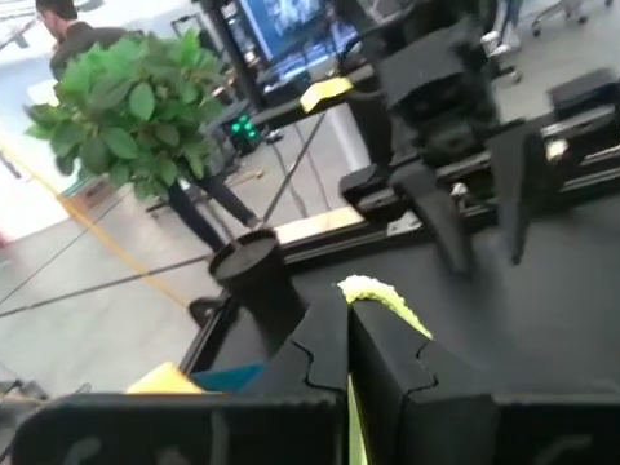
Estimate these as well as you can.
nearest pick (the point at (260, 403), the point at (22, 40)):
point at (260, 403)
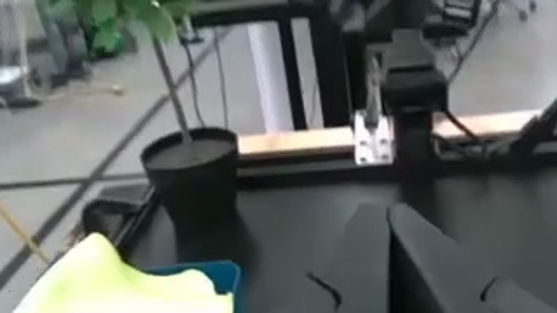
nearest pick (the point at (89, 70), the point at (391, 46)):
point at (391, 46)
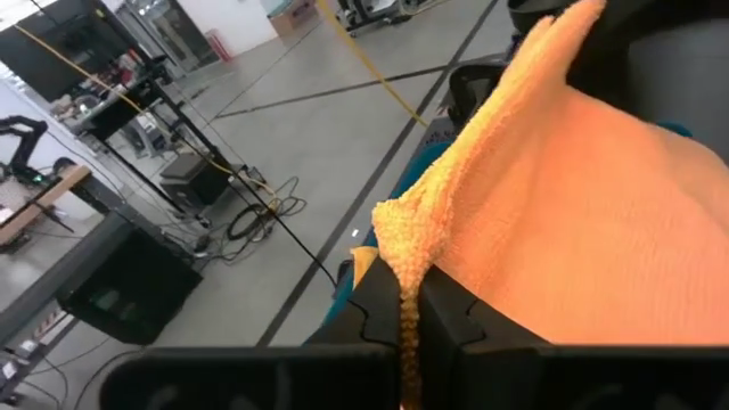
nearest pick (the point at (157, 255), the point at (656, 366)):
point at (656, 366)
